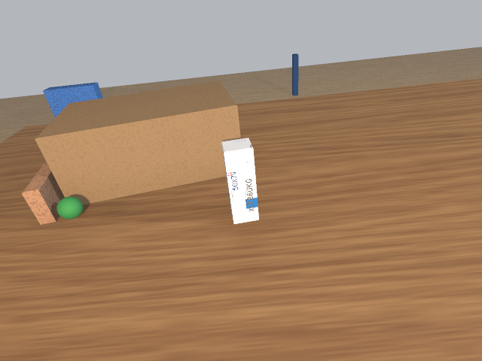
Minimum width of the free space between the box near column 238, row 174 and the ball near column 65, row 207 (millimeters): 165
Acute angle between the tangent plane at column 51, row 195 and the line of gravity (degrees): 0
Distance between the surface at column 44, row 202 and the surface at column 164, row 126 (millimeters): 149
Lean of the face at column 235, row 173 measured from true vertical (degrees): 0
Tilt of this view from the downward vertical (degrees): 58
